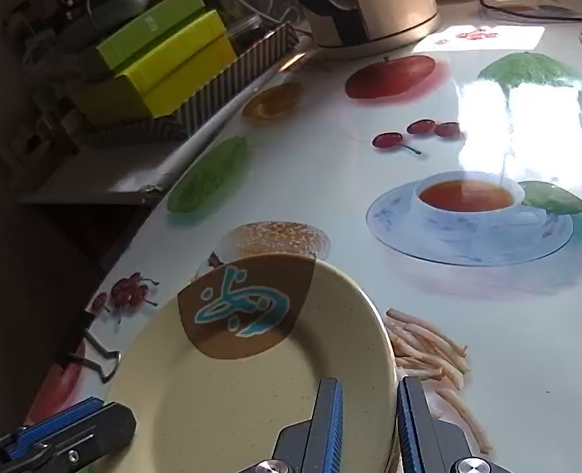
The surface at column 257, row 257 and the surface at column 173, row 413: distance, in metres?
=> 0.081 m
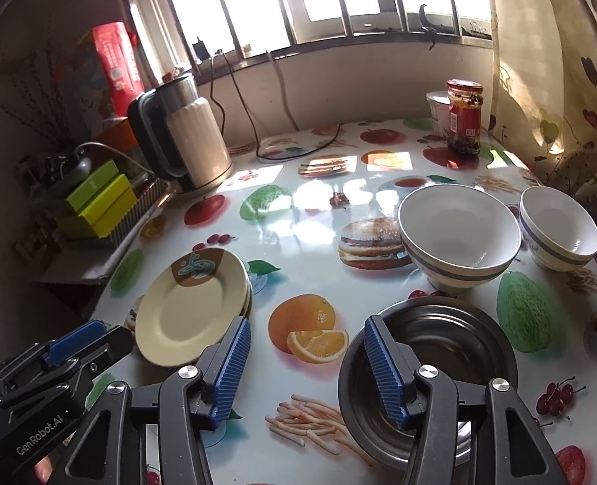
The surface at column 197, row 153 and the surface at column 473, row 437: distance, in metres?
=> 0.514 m
